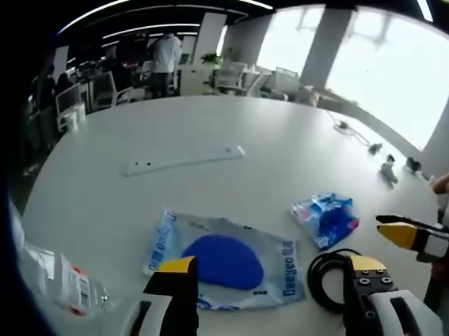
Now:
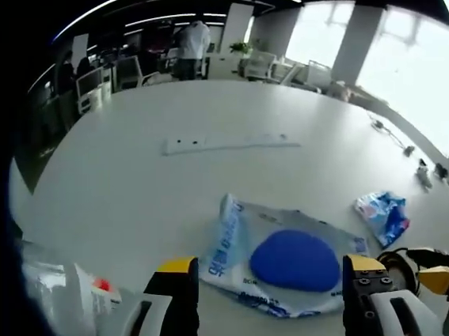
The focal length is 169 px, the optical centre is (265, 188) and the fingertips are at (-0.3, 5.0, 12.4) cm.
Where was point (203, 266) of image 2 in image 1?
[144, 263]
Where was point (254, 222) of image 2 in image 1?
[185, 229]
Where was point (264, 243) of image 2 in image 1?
[191, 246]
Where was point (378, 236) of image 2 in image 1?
[315, 238]
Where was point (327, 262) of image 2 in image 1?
[249, 263]
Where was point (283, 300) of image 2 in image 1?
[206, 294]
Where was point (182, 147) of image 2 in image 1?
[139, 168]
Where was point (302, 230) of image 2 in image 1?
[227, 235]
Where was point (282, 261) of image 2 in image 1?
[205, 261]
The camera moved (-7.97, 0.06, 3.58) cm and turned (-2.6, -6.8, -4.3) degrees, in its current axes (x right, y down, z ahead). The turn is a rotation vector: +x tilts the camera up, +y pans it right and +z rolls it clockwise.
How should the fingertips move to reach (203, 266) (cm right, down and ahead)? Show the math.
Same point in image 1: (144, 263)
Lens distortion: too large to triangulate
Depth ≈ 14.5 cm
Right of the camera ≈ -6.1 cm
Down from the camera ≈ 7.6 cm
From the fingertips = (right, down, depth) - fingertips = (-6.1, 7.6, 14.5) - (-0.3, 5.0, 12.4) = (-5.8, 2.6, 2.1) cm
Between the fingers? no
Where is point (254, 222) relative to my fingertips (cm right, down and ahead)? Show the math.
Same point in image 1: (185, 229)
Lens distortion: too large to triangulate
Depth ≈ 19.6 cm
Right of the camera = (x - centre x) * depth / focal length = (254 - 265) * 19.6 / 169 = -1.3 cm
Down from the camera = (y - centre y) * depth / focal length = (222 - 188) * 19.6 / 169 = 3.9 cm
From the fingertips = (right, down, depth) - fingertips = (-1.3, 3.9, 19.6) - (-0.3, 5.0, 12.4) = (-1.0, -1.1, 7.2) cm
Between the fingers? no
